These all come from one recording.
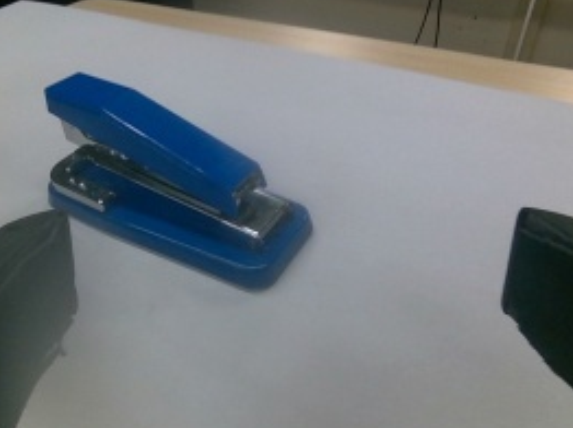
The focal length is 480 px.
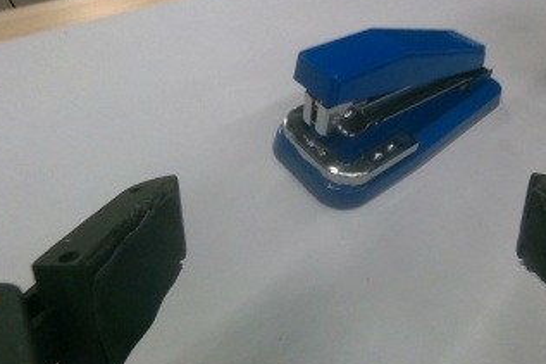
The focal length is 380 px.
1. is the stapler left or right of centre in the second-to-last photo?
Left
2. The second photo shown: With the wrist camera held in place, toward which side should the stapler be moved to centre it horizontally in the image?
Left
